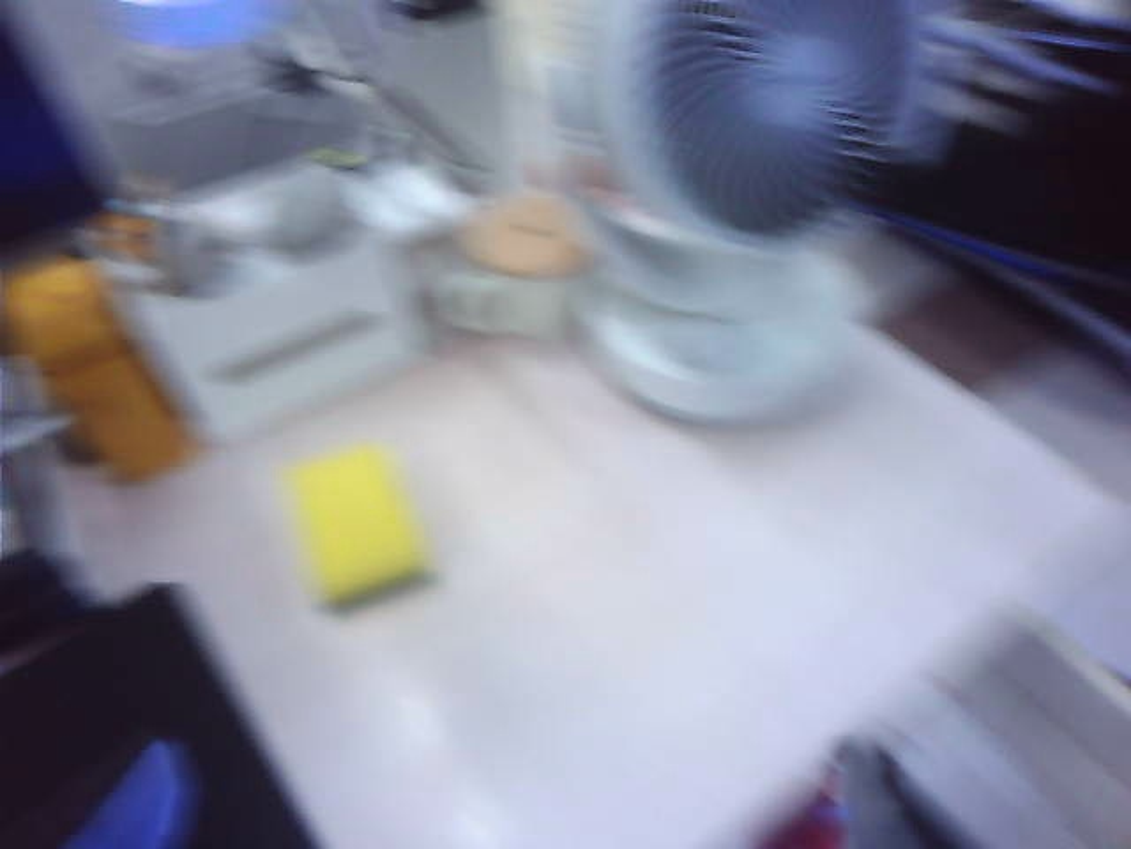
* **true width of the sponge:** 6.6cm
